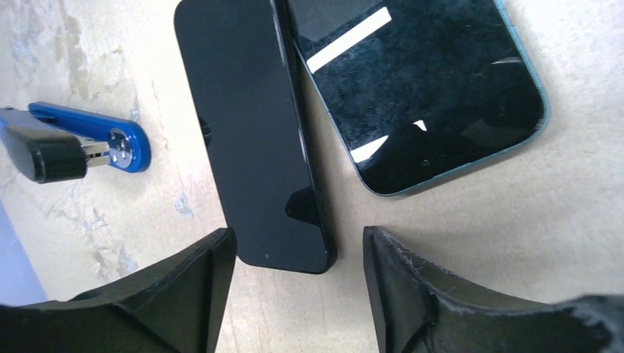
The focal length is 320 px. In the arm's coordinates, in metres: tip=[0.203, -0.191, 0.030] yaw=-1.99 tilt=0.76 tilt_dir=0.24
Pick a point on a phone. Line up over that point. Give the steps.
Phone: at (246, 90)
Going straight down, the gripper lands at: (307, 228)
Gap right in the image ≈ -0.034 m
Gap up in the image ≈ 0.065 m
Image right, in the arm's axes = (cos(yaw), sin(yaw)) = (cos(-1.99), sin(-1.99)) = (-0.407, -0.913)
Image up, in the arm's axes = (-sin(yaw), cos(yaw)) = (0.913, -0.407)
Move = gap right × image right + gap up × image up = -0.034 × (-0.407, -0.913) + 0.065 × (0.913, -0.407) = (0.073, 0.005) m
Target = tip + move = (0.203, -0.191) + (0.073, 0.005) = (0.276, -0.186) m
Distance to move = √(0.073² + 0.005²) = 0.073 m
Already lined up (within 0.02 m)? 0.073 ≥ 0.02, so no
